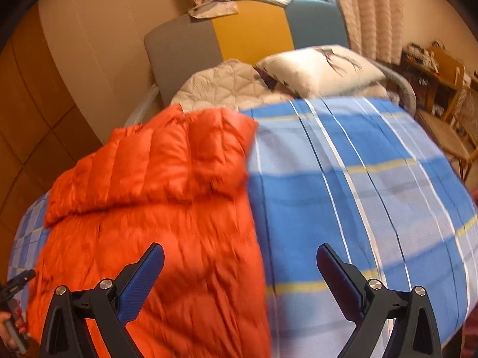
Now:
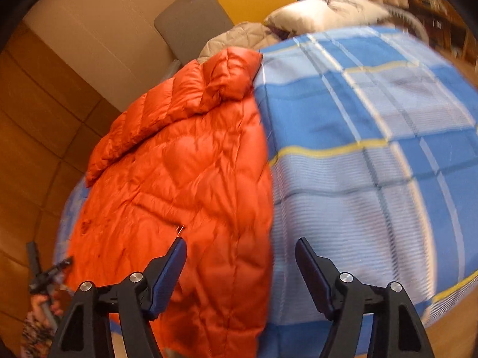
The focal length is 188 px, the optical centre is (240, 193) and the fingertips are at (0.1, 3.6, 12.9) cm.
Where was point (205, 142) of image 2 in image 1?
[192, 252]
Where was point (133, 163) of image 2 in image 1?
[101, 240]
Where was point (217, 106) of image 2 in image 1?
[205, 199]
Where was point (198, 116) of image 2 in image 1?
[180, 205]
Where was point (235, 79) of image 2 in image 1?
[232, 171]
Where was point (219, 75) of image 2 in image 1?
[212, 157]
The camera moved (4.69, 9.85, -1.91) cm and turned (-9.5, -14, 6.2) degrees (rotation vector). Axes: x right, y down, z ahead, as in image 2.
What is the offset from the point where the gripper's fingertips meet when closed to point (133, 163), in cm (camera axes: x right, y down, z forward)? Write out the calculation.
Same point in image 1: (101, 240)
Lens distortion: too large to triangulate
Depth ≈ 28.5 cm
Right of the camera ≈ -18.5 cm
Down from the camera ≈ -5.1 cm
From the fingertips = (right, down, depth) - fingertips = (-18.5, -5.1, 28.5) - (0.1, 3.6, 12.9) = (-18.6, -8.7, 15.6) cm
Between the fingers? no
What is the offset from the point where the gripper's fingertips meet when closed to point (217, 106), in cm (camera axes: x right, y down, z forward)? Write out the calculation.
Same point in image 1: (205, 199)
Lens distortion: too large to triangulate
Depth ≈ 25.8 cm
Right of the camera ≈ -3.5 cm
Down from the camera ≈ -12.9 cm
From the fingertips = (right, down, depth) - fingertips = (-3.5, -12.9, 25.8) - (0.1, 3.6, 12.9) = (-3.6, -16.5, 12.9) cm
Between the fingers? no
